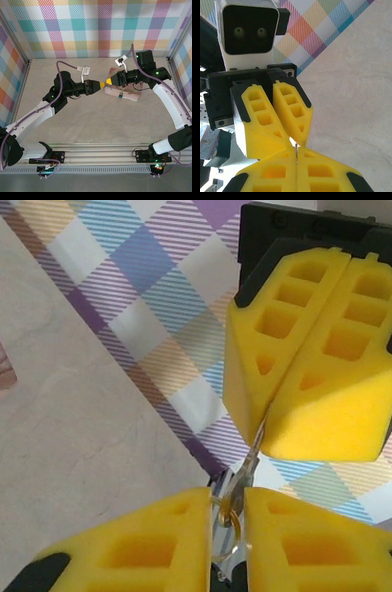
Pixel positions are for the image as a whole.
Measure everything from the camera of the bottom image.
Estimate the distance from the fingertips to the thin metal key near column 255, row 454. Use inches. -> Around 0.5in to the thin metal key near column 255, row 454.
